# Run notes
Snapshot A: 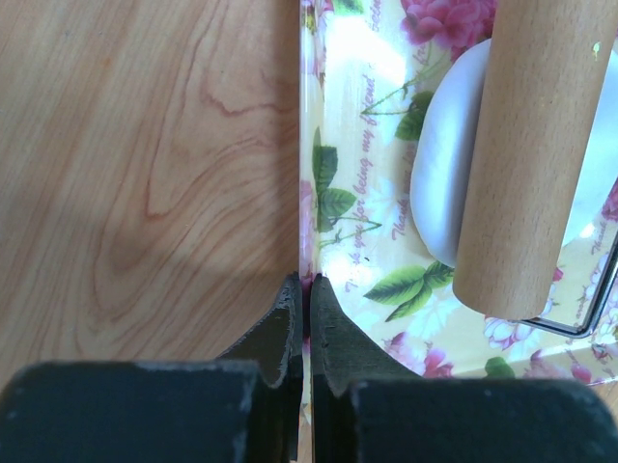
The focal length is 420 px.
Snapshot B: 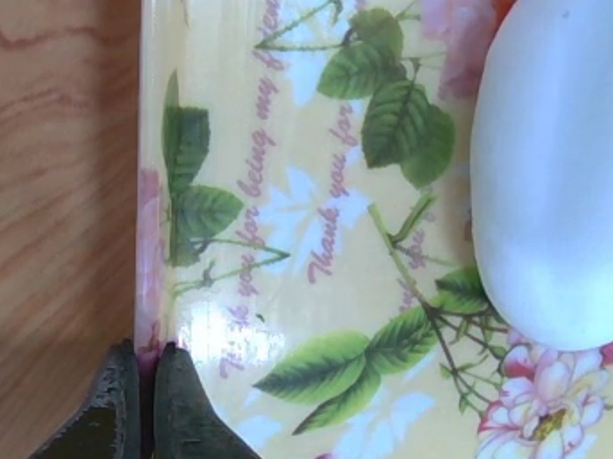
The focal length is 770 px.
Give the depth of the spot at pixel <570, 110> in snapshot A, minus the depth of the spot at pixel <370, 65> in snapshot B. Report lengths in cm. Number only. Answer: -4.0
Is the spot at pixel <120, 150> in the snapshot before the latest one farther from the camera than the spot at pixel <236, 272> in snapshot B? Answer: no
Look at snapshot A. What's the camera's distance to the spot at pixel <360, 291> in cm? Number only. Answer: 15.9
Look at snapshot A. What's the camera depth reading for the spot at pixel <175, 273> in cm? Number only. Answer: 13.9
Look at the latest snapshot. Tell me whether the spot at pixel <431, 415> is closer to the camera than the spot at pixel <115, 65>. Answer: no
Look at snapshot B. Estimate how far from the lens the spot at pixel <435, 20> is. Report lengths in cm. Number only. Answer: 15.6
